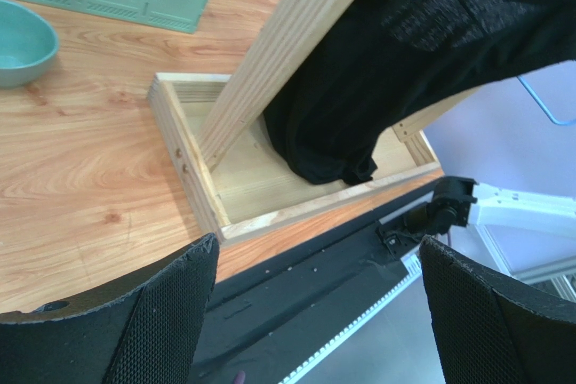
Turning the photo upside down by spinning it 180 degrees, on which side would the fabric at 406,51 appear, right or left? -> left
Which way should I slide the crop box to centre the fabric at 406,51, right or left? -> right
